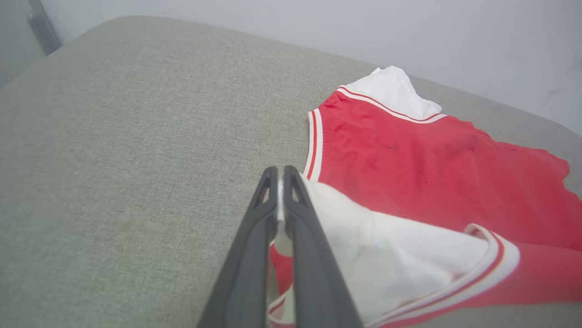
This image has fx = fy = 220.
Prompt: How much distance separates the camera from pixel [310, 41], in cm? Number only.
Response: 57

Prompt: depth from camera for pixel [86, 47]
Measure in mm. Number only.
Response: 294

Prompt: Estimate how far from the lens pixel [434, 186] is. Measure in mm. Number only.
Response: 234

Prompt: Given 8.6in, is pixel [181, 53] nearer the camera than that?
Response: no

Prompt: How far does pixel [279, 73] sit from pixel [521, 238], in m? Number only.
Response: 0.34

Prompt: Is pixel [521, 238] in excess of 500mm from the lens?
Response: no

